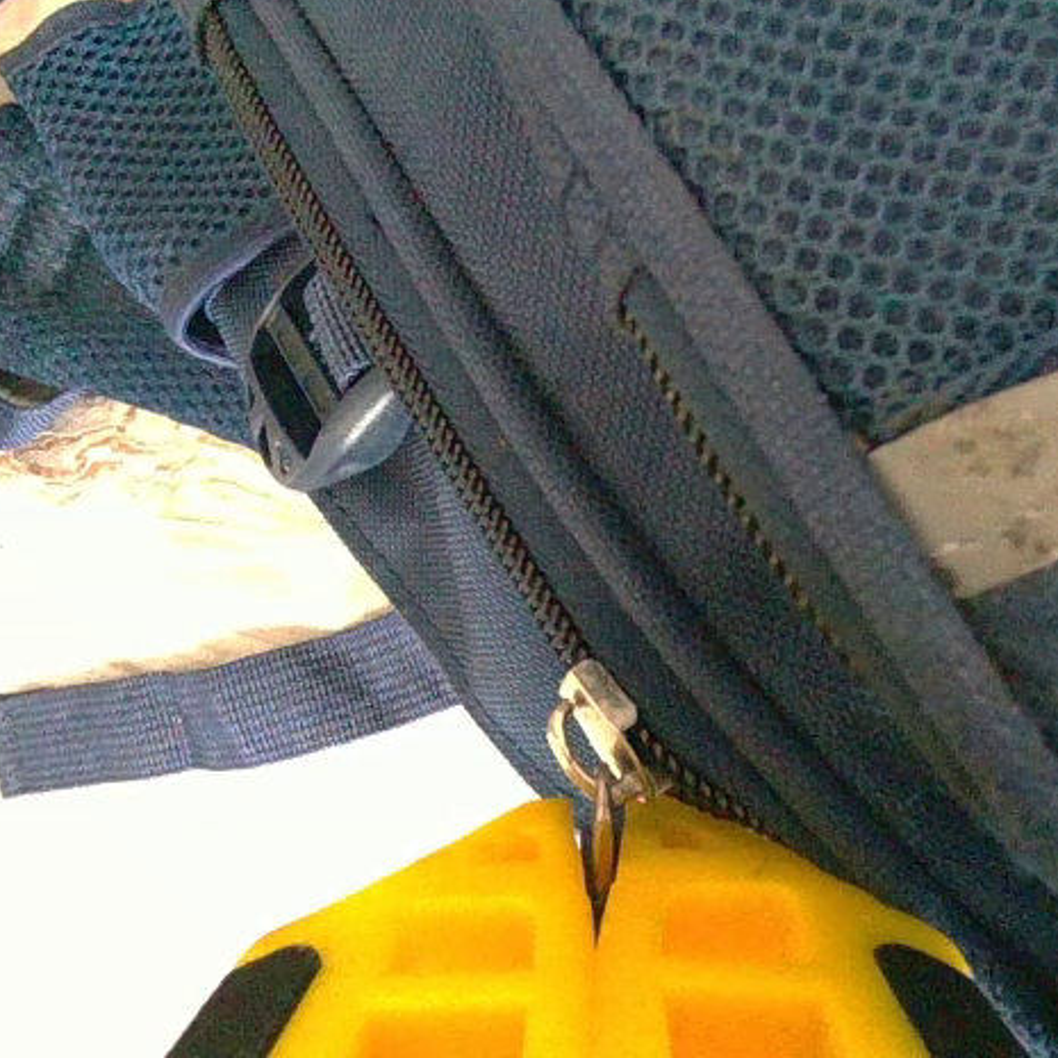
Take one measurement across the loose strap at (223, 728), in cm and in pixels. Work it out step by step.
Actual size ~ 2.5 cm
Edge pixels: (210, 665), (232, 769)
Size in the image = sqrt((232 - 210)**2 + (769 - 665)**2) = 106 px
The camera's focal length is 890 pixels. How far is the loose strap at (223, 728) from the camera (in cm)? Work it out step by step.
Distance from the camera = focal length * actual size / size in the image = 890 * 2.5 / 106 = 21.0 cm
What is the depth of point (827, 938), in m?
0.06
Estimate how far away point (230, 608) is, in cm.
20.3
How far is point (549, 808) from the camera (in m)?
0.09
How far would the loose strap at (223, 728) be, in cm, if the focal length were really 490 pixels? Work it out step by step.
Distance from the camera = focal length * actual size / size in the image = 490 * 2.5 / 106 = 11.6 cm
